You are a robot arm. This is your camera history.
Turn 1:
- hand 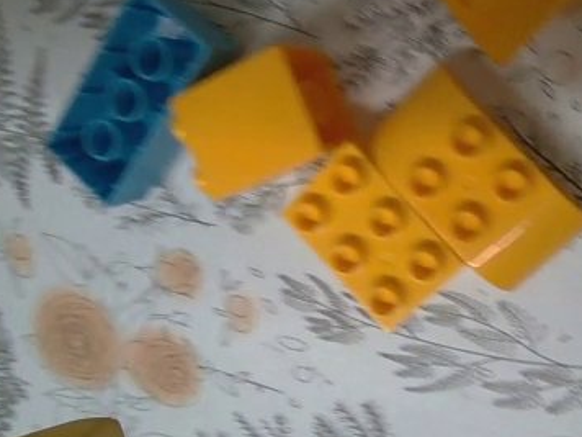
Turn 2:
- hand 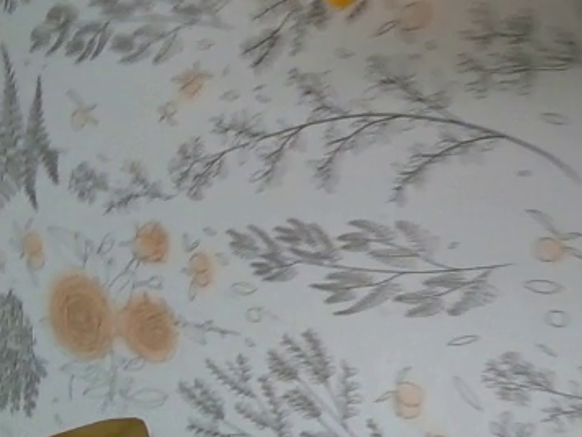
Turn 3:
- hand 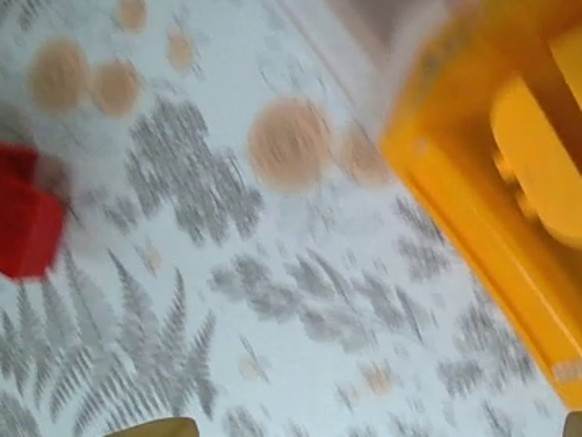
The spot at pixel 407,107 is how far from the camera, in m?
roughly 0.205 m
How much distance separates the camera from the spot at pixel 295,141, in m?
roughly 0.293 m
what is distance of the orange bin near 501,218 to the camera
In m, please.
roughly 0.208 m
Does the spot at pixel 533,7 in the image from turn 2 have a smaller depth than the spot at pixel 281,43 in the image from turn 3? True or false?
true
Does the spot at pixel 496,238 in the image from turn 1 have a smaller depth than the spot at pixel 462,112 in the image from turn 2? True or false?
true
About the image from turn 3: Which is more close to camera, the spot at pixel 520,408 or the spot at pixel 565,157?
the spot at pixel 565,157
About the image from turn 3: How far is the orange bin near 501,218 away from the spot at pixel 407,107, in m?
roughly 0.049 m
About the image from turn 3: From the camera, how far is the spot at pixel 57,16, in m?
roughly 0.361 m
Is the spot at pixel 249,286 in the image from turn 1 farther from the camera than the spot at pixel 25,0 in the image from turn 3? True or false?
false
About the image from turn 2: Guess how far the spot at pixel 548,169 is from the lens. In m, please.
roughly 0.194 m
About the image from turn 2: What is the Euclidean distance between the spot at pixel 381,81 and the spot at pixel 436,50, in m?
roughly 0.022 m
